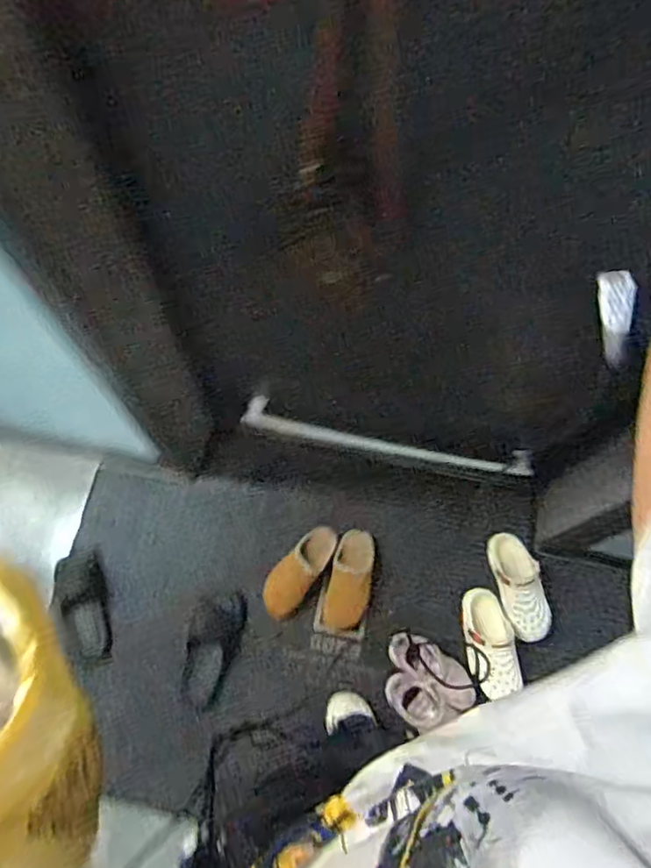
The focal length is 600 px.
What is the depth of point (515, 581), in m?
1.453
